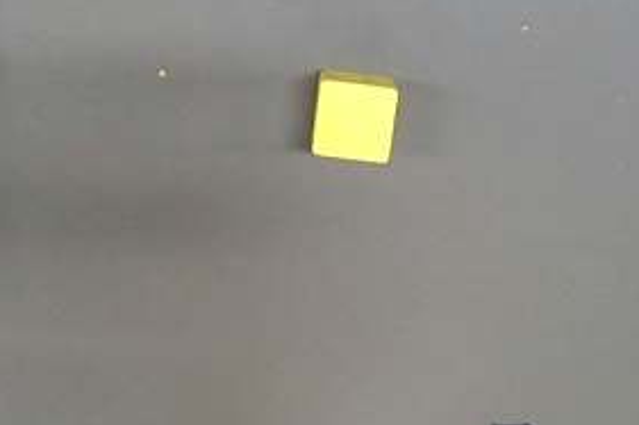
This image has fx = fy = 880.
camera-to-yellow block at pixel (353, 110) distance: 558 mm
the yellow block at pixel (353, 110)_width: 49 mm
